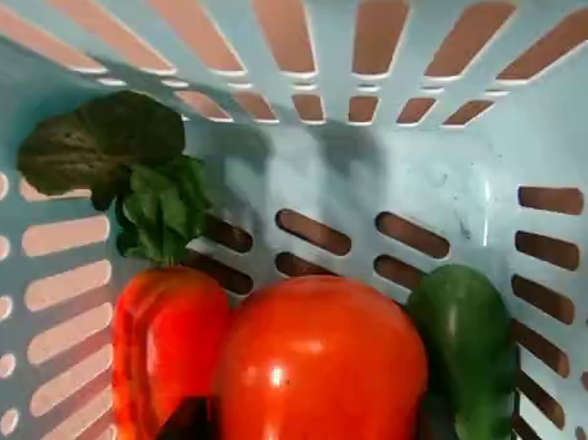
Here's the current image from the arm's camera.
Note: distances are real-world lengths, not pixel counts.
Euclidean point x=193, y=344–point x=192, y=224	4.5 cm
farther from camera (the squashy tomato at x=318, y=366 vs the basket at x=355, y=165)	the basket
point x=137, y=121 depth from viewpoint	15.8 cm
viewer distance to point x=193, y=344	17.5 cm
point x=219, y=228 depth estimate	21.0 cm
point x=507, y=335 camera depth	17.2 cm
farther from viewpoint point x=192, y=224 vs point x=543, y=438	point x=192, y=224
